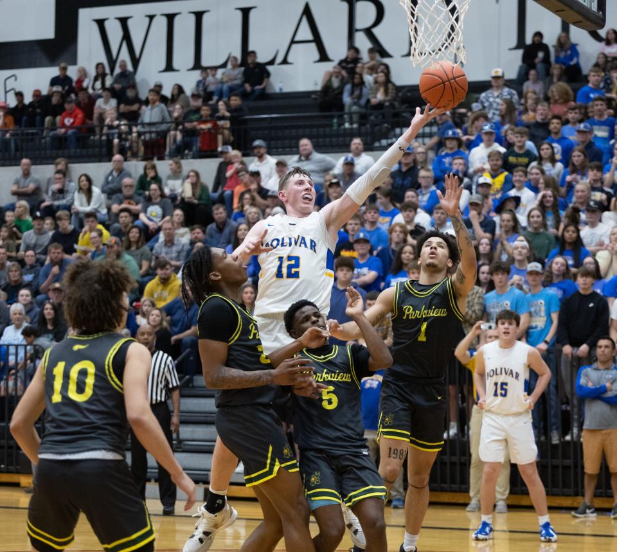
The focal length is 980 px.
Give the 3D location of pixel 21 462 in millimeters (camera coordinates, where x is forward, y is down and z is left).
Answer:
(13219, 2516, 3874)

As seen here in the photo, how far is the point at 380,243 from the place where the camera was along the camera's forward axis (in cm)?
1354

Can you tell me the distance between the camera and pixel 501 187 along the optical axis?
13938 mm

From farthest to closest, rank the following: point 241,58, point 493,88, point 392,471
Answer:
point 241,58 → point 493,88 → point 392,471

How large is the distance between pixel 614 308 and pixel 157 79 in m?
15.5

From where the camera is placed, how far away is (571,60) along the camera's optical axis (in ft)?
59.4

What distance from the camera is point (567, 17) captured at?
24.6 feet

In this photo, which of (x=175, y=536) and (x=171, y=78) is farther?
(x=171, y=78)

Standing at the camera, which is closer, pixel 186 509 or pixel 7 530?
pixel 186 509

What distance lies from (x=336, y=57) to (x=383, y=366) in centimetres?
1713

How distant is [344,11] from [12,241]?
958 cm

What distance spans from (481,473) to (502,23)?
12.1m

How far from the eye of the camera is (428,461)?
7.30m

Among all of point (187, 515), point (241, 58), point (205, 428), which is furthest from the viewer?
point (241, 58)

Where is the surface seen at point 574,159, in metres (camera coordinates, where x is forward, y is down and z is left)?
(13.73, -1.64, -3.73)

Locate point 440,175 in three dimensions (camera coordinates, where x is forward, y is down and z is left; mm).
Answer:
(14852, -1531, -2003)

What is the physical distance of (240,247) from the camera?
6445 mm

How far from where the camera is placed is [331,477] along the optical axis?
19.2 ft

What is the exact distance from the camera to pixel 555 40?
19500mm

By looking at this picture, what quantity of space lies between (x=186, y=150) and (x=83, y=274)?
15015 mm

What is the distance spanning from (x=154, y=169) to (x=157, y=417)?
7718 mm

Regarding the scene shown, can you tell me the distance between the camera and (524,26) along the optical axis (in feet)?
65.7

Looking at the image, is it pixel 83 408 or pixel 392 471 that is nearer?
pixel 83 408
